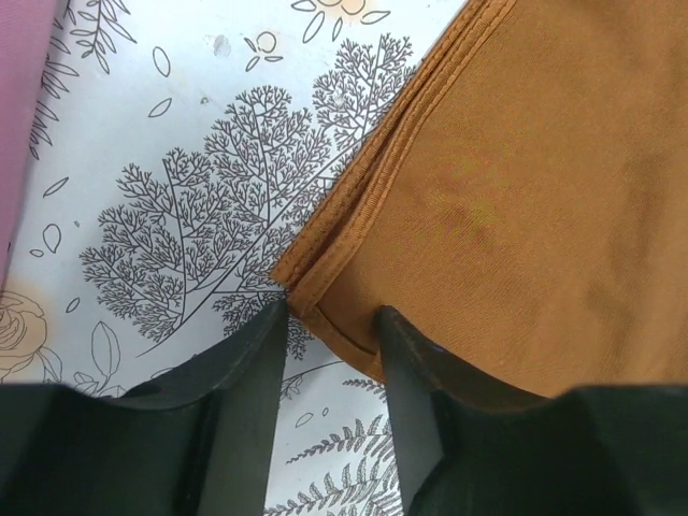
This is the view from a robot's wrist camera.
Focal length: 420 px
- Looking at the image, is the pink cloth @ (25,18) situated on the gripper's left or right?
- Should be left.
